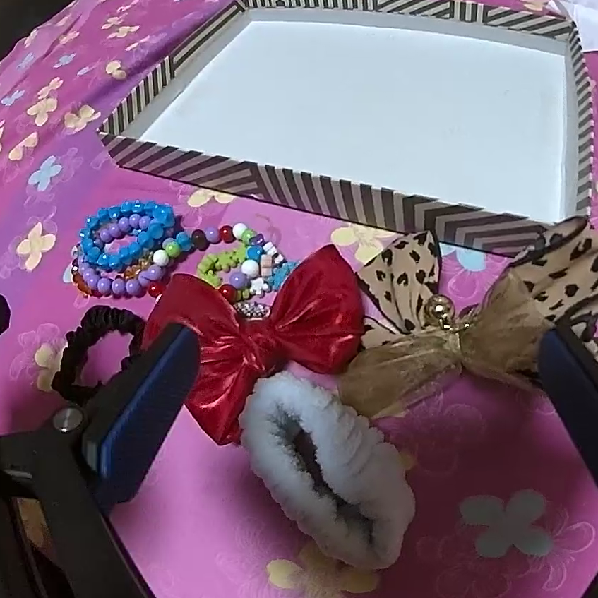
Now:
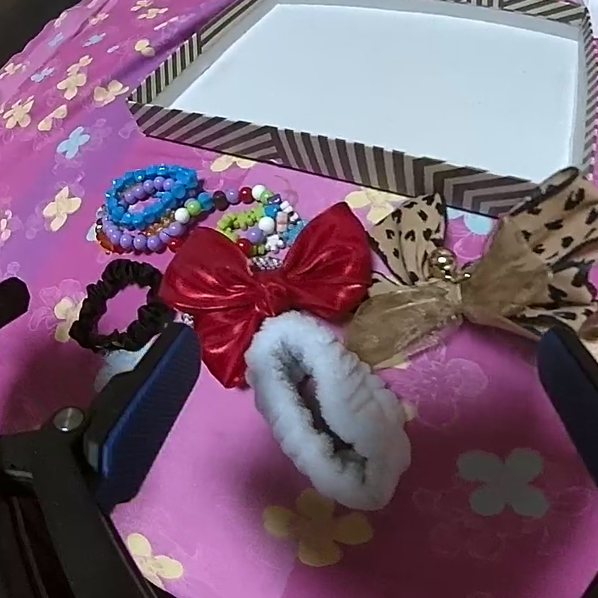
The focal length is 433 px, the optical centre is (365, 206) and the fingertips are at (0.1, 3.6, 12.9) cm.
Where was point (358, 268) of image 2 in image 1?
[349, 318]
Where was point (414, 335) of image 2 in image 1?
[411, 384]
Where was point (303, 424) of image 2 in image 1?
[304, 487]
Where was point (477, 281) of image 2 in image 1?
[478, 332]
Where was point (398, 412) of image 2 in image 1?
[399, 464]
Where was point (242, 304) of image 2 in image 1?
[230, 357]
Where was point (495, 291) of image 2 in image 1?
[498, 344]
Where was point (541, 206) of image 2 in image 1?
[546, 257]
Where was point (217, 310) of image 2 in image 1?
[205, 363]
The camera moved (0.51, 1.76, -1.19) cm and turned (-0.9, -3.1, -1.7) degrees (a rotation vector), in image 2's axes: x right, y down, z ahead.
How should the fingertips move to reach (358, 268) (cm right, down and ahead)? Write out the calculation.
In image 1: (349, 318)
Lens distortion: small
Corrected for the turn = (349, 318) rotated by (0.9, 3.1, 1.7) degrees = (369, 311)
Parallax in y = 311 − 268 = 43 px
Pixels from centre = 311 − 206 = 105 px
Depth = (focal length × move down − pixels from centre × move ahead) ÷ parallax = (433 × 1.76 − 105 × (-1.19)) ÷ 43 = (762.08 − (-124.95)) ÷ 43 = 887.03 ÷ 43 = 20.6 cm
Right of the camera = (x − centre x) × depth ÷ focal length = (358 − 365) × 20.6 ÷ 433 = -0.3 cm
Down from the camera = (y − centre y) × depth ÷ focal length = (268 − 206) × 20.6 ÷ 433 = 2.9 cm
Offset = (right, down, depth) − fingertips = (-0.3, 2.9, 20.6) − (0.1, 3.6, 12.9) = (-0.4, -0.7, 7.7) cm
Between the fingers? no
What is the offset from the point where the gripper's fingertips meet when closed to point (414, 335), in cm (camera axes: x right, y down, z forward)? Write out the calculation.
In image 1: (411, 384)
Lens distortion: too large to triangulate
Estimated depth ≈ 18.6 cm
Right of the camera ≈ 2.2 cm
Down from the camera ≈ 5.7 cm
Offset = (right, down, depth) − fingertips = (2.2, 5.7, 18.6) − (0.1, 3.6, 12.9) = (2.1, 2.1, 5.7) cm
Between the fingers? no
